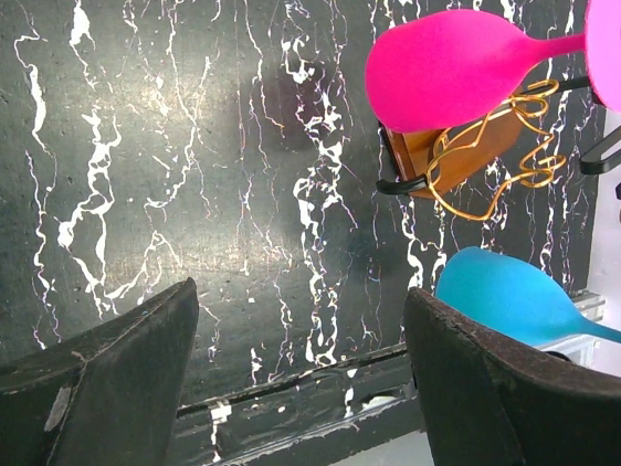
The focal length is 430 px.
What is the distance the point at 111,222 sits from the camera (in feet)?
1.19

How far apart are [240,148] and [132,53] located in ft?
0.39

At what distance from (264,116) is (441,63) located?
0.611 feet

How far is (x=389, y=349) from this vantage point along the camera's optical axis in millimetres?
536

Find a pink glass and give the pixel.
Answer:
[455, 64]

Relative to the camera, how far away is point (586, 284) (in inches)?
28.52

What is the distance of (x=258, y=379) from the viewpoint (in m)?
0.46

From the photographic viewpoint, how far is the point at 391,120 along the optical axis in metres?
0.33

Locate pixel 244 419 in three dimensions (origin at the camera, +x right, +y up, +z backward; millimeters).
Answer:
(-70, -199, -457)

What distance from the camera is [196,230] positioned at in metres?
0.40

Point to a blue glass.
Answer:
(511, 296)

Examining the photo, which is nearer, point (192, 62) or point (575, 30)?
point (192, 62)

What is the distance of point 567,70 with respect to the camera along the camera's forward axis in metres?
0.61

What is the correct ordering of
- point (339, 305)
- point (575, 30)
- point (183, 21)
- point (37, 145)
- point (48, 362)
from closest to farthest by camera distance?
1. point (48, 362)
2. point (37, 145)
3. point (183, 21)
4. point (339, 305)
5. point (575, 30)

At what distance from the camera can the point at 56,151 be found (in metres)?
0.33

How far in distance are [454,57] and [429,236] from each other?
11.72 inches

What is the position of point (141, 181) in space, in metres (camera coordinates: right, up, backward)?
(-0.144, 0.044, -0.368)

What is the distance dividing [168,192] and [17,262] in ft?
0.42

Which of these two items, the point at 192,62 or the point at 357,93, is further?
the point at 357,93
